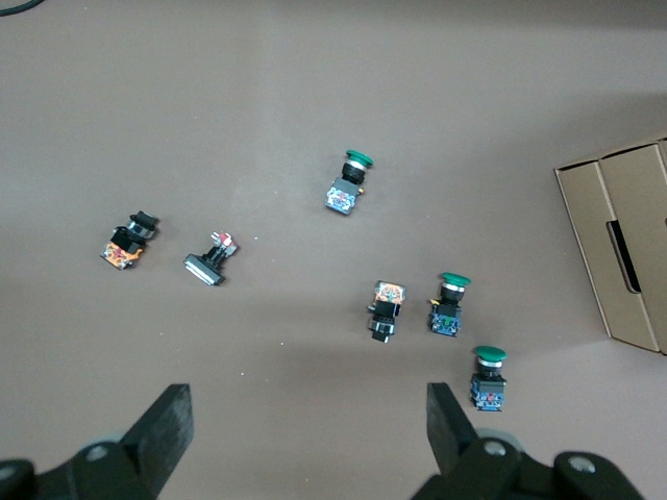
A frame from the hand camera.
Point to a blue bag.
I don't see a blue bag.
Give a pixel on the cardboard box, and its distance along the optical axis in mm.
[620, 244], 458 millimetres
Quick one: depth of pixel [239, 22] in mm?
523 millimetres
